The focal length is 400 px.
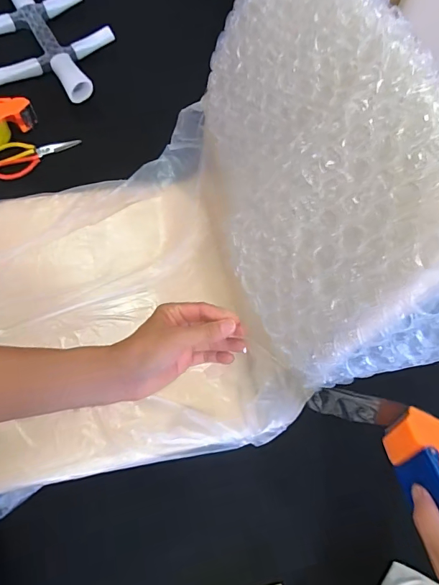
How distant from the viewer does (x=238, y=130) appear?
0.476 meters

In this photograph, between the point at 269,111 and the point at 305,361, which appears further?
the point at 269,111

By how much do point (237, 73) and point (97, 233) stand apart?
0.359m

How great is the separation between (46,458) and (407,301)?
1.554ft

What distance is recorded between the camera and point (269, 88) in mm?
432

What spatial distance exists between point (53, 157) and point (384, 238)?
767 millimetres

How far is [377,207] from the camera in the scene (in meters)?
0.320

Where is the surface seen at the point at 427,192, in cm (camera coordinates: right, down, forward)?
(14.8, -7.2, 28.7)

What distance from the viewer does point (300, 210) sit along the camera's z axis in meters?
0.372

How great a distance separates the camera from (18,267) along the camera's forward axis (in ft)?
2.156

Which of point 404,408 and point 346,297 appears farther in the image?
point 404,408

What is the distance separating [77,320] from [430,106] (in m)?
0.525

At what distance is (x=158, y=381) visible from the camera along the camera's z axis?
0.433m

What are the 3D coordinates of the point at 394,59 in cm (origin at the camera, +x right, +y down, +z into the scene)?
(14.8, -19.8, 33.2)

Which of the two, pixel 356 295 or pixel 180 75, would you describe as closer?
pixel 356 295

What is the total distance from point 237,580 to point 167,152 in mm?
685

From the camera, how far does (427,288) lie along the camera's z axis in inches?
10.92

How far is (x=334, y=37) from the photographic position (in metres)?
0.373

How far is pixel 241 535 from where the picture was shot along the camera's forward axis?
0.609 meters

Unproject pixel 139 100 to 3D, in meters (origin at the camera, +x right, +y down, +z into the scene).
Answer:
(-0.201, -0.482, 0.975)

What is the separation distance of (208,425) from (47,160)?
2.129ft

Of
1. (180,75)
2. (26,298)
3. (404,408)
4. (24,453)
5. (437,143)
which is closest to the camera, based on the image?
(437,143)

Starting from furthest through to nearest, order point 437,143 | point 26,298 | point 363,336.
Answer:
point 26,298 → point 363,336 → point 437,143
